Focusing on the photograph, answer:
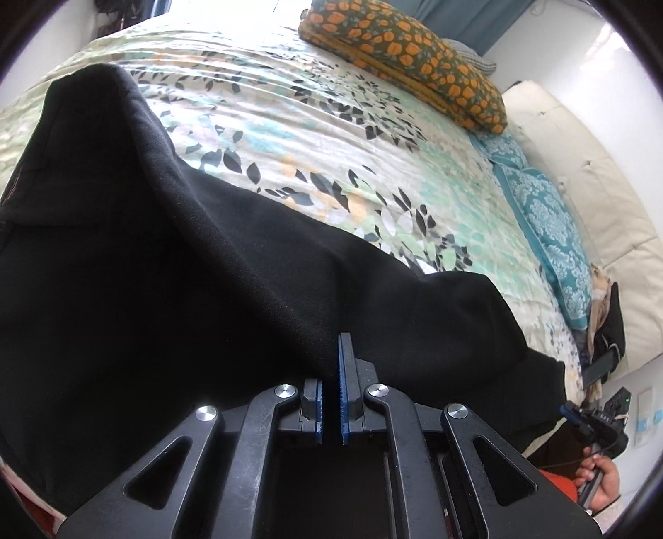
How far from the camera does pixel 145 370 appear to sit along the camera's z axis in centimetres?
10.2

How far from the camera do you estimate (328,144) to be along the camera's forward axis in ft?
1.10

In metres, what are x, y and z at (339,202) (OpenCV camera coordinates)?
(0.013, -0.082, 0.283)

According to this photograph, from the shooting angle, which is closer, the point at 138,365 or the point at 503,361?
the point at 138,365

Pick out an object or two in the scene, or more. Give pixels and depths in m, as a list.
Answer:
- bed (331, 137): 0.351 m

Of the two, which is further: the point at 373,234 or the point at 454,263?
the point at 454,263

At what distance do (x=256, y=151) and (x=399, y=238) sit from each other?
199mm

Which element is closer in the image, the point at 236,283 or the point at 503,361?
the point at 236,283

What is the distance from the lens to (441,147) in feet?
1.98

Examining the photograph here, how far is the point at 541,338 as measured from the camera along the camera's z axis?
1.249 ft

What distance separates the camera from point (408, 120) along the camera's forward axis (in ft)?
2.01

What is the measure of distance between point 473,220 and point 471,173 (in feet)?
0.89

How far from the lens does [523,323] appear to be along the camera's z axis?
1.202 feet

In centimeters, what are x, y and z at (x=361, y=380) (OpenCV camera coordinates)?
(1.2, 3.8, 8.5)

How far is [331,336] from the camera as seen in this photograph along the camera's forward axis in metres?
0.14

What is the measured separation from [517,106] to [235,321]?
1.74m

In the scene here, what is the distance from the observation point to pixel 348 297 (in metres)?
0.16

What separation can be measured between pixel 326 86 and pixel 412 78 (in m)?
0.53
